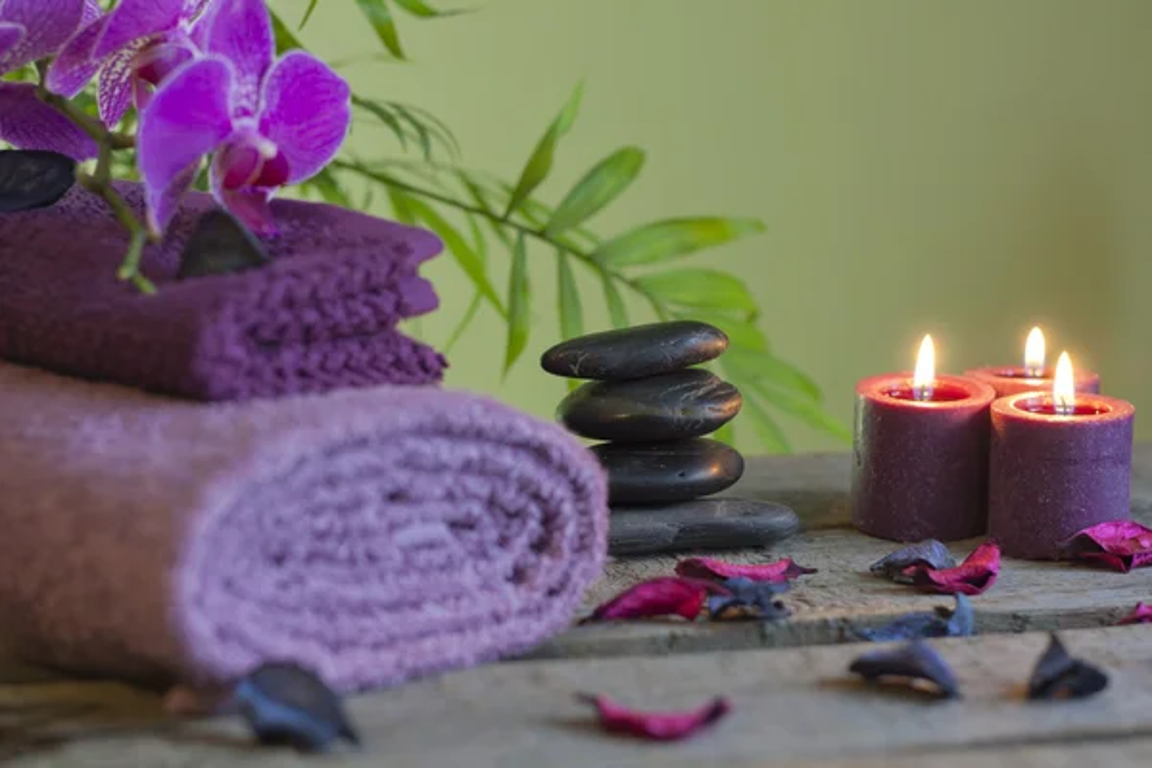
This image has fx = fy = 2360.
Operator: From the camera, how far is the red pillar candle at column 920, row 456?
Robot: 34.4 inches
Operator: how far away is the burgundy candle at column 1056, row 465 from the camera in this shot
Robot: 33.3 inches
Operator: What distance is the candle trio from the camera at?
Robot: 34.4 inches
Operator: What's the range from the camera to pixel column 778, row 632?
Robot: 30.3 inches
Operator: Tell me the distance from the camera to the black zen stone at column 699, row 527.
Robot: 33.6 inches
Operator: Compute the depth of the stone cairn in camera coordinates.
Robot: 33.4 inches
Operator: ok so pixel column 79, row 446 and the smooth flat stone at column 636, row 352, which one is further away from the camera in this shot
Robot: the smooth flat stone at column 636, row 352
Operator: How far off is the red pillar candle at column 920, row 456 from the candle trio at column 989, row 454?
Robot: 1.0 inches
